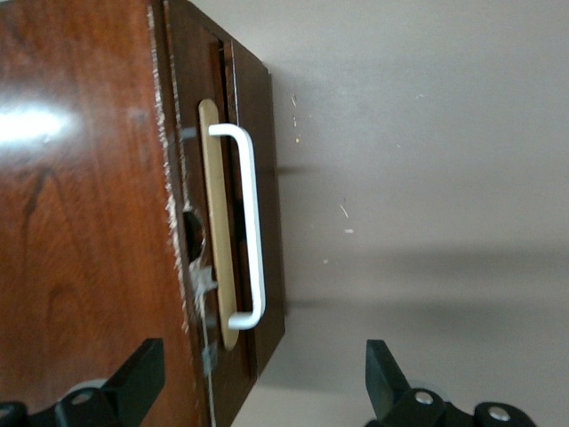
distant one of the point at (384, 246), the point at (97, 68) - The point at (384, 246).
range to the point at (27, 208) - 25.8 cm.
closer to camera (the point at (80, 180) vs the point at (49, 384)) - The point at (80, 180).
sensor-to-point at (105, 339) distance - 25.8 cm.
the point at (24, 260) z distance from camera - 26.7 cm.
